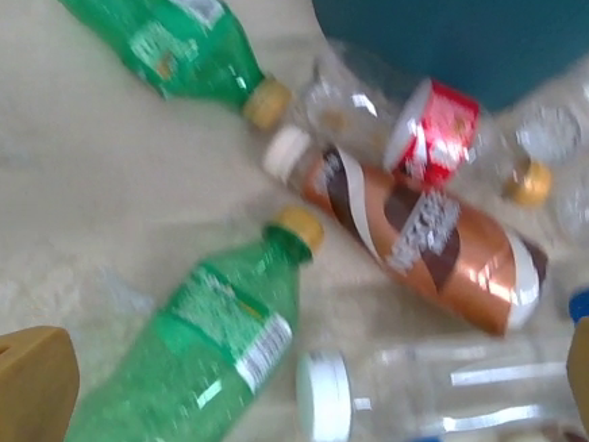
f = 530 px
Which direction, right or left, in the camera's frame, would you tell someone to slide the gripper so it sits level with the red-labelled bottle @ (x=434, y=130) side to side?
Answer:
right
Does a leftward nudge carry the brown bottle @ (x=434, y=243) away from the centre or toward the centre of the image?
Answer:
toward the centre
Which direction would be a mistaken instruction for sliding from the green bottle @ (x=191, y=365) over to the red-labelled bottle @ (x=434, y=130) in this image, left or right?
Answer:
left
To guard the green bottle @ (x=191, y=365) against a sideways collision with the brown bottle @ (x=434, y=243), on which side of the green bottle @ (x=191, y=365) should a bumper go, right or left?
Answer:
right
